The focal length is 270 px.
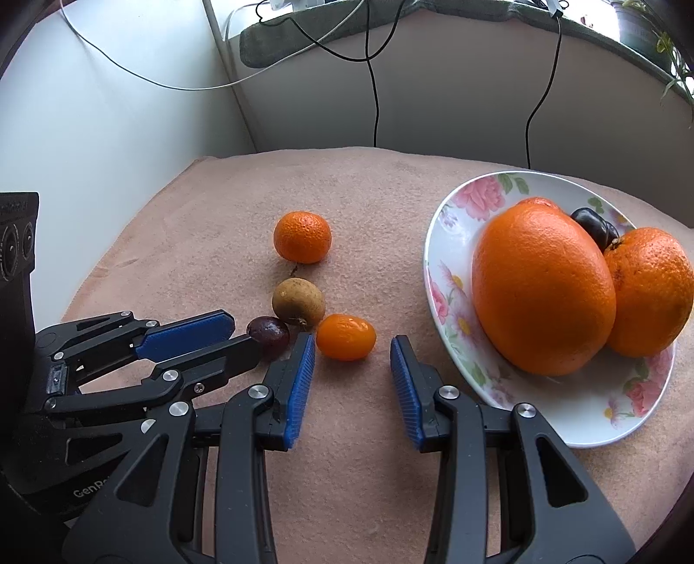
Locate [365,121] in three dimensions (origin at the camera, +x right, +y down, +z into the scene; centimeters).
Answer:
(2.7, -23.8, 36.8)

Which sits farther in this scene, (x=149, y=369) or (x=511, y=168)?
(x=511, y=168)

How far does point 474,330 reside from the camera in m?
0.107

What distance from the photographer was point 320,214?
207 millimetres

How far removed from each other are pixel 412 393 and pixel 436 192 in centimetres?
16.8

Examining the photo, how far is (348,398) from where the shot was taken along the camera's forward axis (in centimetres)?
12.0

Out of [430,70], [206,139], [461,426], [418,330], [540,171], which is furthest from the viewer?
[206,139]

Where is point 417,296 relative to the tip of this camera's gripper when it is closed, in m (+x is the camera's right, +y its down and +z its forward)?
(0.038, -0.024, 0.019)

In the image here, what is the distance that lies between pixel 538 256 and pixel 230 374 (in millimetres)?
134

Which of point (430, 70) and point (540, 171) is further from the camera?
point (540, 171)

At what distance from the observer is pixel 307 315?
0.137 metres

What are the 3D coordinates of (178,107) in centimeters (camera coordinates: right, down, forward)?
(-26.9, -26.2, 29.5)

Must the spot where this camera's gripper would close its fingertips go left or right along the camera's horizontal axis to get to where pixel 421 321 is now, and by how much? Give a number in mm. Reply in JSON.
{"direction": "right", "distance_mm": 38}

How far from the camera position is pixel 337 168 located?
9.64 inches

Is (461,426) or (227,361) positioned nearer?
(461,426)

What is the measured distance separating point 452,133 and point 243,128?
15.27 inches

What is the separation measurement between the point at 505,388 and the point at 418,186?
0.173m

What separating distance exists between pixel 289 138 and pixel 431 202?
0.363m

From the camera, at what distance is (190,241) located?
224mm

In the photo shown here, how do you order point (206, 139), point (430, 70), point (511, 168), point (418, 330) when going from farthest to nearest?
point (206, 139) → point (430, 70) → point (511, 168) → point (418, 330)

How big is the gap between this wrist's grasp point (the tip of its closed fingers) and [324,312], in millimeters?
26

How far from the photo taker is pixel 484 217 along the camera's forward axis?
0.493ft

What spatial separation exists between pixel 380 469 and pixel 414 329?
7.4cm

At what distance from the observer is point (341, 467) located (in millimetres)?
96

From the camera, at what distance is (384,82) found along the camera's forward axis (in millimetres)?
307

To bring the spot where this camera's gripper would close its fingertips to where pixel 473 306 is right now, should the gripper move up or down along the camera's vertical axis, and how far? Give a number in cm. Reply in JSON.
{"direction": "up", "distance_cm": 2.1}

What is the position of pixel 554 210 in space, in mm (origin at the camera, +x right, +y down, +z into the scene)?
(87, -27, 85)
